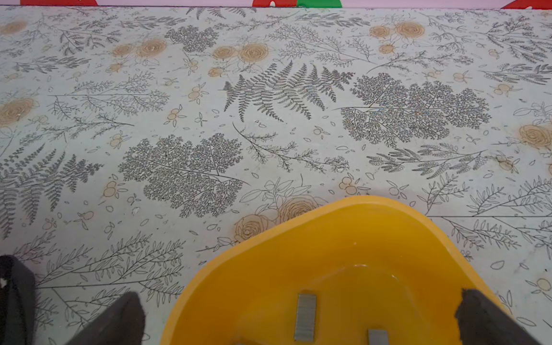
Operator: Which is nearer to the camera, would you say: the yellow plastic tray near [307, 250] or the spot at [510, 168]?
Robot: yellow plastic tray near [307, 250]
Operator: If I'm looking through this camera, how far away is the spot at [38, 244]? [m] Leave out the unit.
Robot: 0.296
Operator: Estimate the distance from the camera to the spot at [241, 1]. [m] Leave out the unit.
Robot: 0.519
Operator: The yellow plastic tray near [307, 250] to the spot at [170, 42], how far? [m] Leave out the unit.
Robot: 0.364
